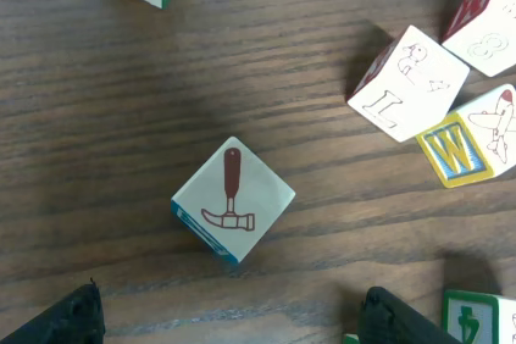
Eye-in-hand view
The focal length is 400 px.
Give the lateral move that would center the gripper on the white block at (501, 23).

Right 11.8 centimeters

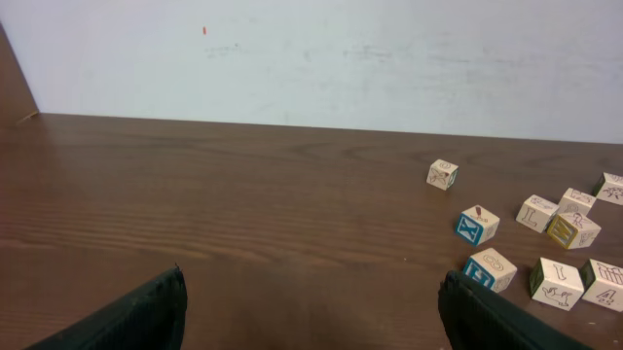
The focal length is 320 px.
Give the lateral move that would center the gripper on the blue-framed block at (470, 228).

Right 17.5 centimeters

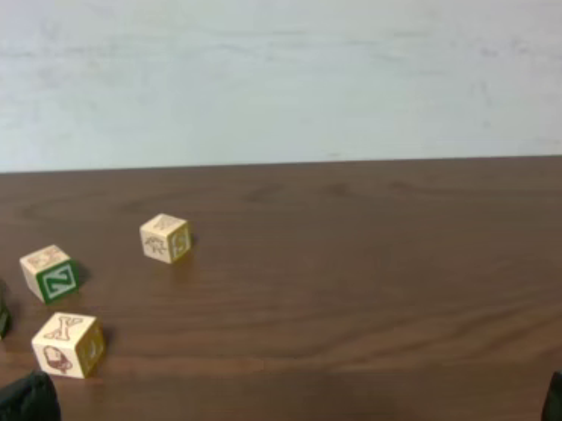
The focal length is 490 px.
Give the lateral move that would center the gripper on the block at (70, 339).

Left 14.1 centimeters

